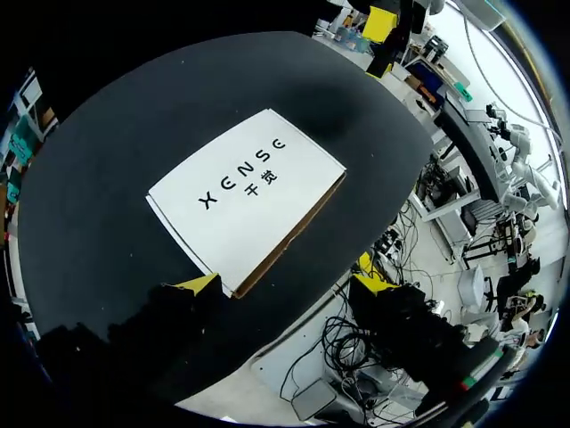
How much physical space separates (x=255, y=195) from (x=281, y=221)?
38 mm

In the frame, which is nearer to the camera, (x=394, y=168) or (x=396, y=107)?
(x=394, y=168)

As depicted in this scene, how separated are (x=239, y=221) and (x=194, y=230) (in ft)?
0.15

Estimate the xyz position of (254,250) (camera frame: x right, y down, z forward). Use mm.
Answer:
(-30, 38, 171)

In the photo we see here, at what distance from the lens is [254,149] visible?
209 millimetres

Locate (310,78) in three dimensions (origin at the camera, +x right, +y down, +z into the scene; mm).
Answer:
(56, -307, 360)

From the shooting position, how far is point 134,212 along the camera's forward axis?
18.7cm

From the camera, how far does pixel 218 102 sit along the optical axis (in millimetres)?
275

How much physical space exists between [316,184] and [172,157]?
0.20 metres

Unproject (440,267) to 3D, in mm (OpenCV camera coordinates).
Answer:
(1395, 521, 1221)

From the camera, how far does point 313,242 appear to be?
0.23 m

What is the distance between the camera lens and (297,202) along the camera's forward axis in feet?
0.65

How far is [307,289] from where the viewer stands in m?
0.21

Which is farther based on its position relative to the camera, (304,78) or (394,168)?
(304,78)

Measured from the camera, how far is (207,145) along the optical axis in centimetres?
19.9

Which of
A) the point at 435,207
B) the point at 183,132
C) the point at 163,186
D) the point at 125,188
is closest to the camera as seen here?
the point at 163,186

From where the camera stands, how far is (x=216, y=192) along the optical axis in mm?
182

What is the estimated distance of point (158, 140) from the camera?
0.23 m

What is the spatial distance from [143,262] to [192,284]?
15.7cm

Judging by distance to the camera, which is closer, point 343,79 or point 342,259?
point 342,259

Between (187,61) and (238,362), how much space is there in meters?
0.60

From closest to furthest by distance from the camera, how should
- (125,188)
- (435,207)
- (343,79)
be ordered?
(125,188) < (343,79) < (435,207)

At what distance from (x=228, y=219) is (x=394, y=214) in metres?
0.26
